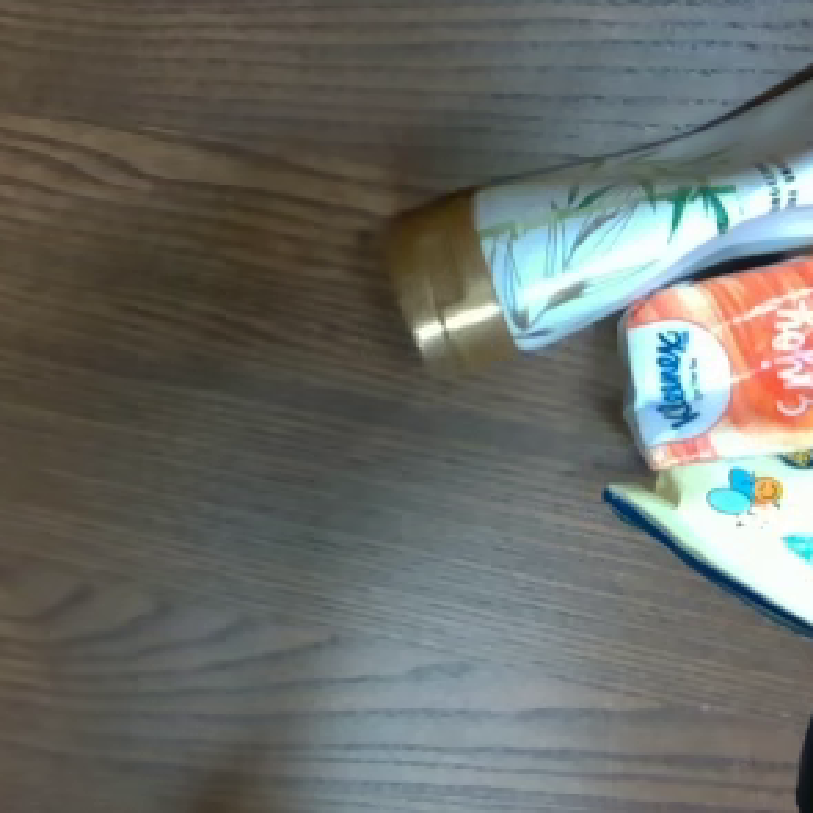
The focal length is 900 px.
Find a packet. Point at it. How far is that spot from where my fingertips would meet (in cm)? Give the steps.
Where the fingertips would meet: at (307, 735), depth ≈ 9.5 cm
Packet: at (789, 356), depth ≈ 23.3 cm
Ahead = object depth − fingertip depth = 23.3 − 9.5 = 13.8 cm
Right of the fingertips ≈ 12.5 cm
Down from the fingertips ≈ -5.0 cm
Distance = √(ahead² + right² + down²) = √(13.8² + 12.5² + (-5.0)²) = 19.3 cm
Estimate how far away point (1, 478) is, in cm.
32.5
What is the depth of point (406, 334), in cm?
28.8
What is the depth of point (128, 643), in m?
0.339
